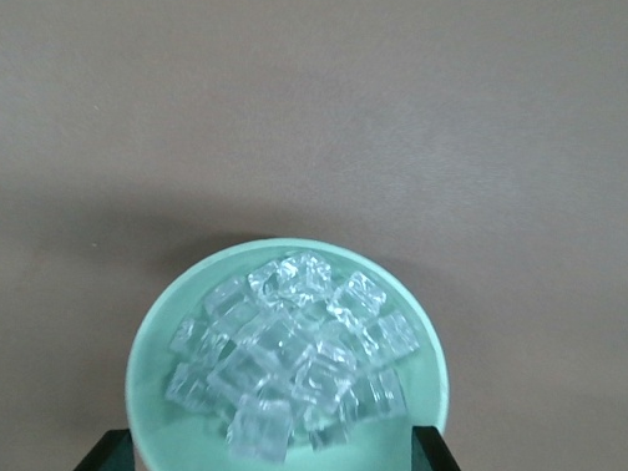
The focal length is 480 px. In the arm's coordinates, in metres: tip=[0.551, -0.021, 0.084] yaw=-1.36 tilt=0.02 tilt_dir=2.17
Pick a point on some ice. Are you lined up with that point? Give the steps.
Ice: at (290, 356)
Going straight down, the gripper lands at: (282, 376)
Error right in the picture ≈ 0.004 m
Error up in the picture ≈ 0.009 m
Picture right, in the arm's axes = (cos(yaw), sin(yaw)) = (cos(-1.36), sin(-1.36)) = (0.209, -0.978)
Picture up, in the arm's axes = (-sin(yaw), cos(yaw)) = (0.978, 0.209)
Move = error right × picture right + error up × picture up = 0.004 × (0.209, -0.978) + 0.009 × (0.978, 0.209) = (0.010, -0.002) m
Goal = tip + move = (0.551, -0.021) + (0.010, -0.002) = (0.561, -0.023) m
Length of the move = √(0.010² + (-0.002)²) = 0.010 m
Lined up (within 0.02 m)? 0.010 < 0.02, so yes
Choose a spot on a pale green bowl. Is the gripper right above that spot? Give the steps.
Pale green bowl: at (188, 460)
Going straight down, the gripper lands at: (282, 376)
Error right in the picture ≈ -0.042 m
Error up in the picture ≈ -0.036 m
Picture right, in the arm's axes = (cos(yaw), sin(yaw)) = (cos(-1.36), sin(-1.36)) = (0.209, -0.978)
Picture up, in the arm's axes = (-sin(yaw), cos(yaw)) = (0.978, 0.209)
Move = error right × picture right + error up × picture up = -0.042 × (0.209, -0.978) + (-0.036) × (0.978, 0.209) = (-0.044, 0.034) m
Goal = tip + move = (0.551, -0.021) + (-0.044, 0.034) = (0.507, 0.013) m
Length of the move = √((-0.044)² + 0.034²) = 0.056 m
Lined up (within 0.02 m)? 0.056 ≥ 0.02, so no
